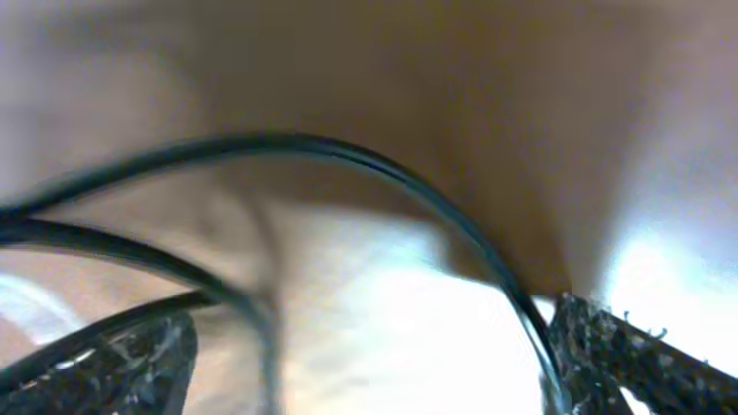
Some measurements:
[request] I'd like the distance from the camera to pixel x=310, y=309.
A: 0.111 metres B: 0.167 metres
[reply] A
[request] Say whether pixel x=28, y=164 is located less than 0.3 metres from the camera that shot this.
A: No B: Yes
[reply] B
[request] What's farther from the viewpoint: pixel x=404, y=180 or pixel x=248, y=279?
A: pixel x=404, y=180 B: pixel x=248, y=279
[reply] B
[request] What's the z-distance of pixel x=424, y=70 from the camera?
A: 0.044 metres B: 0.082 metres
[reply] B
